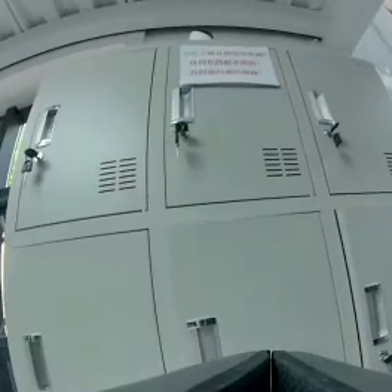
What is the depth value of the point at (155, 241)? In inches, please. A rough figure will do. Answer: 15
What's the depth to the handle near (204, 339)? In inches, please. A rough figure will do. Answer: 12
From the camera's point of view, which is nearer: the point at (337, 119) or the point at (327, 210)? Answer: point at (327, 210)
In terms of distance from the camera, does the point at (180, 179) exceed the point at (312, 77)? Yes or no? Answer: No.
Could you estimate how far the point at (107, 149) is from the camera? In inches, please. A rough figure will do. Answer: 18
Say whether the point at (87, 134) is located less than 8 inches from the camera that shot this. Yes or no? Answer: No.
